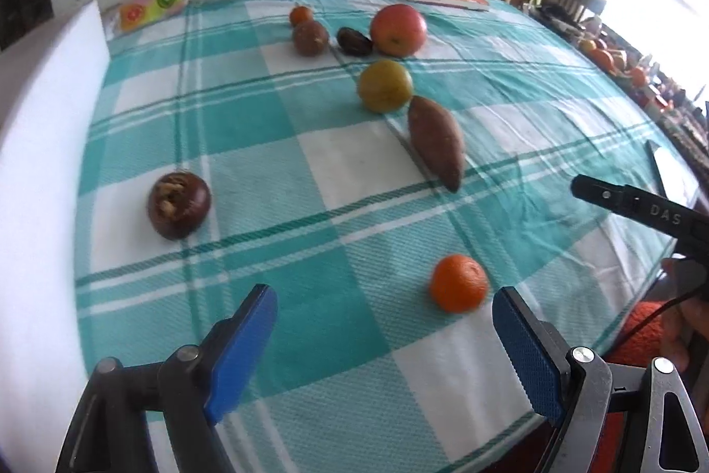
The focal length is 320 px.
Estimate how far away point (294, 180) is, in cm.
21.6
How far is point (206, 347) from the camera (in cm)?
7.1
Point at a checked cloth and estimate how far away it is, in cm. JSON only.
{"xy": [376, 398], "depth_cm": 14.2}
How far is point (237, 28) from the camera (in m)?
0.351
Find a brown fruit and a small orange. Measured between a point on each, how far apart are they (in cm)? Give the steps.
Brown fruit: pixel (436, 136), depth ≈ 23.0 cm
Small orange: pixel (458, 285), depth ≈ 16.5 cm
Difference in the image plane ≈ 9.5 cm
Depth difference = 23.0 - 16.5 = 6.5 cm
Distance = sqrt(difference in the image plane^2 + depth difference^2) = sqrt(9.5^2 + 6.5^2) = 11.5 cm
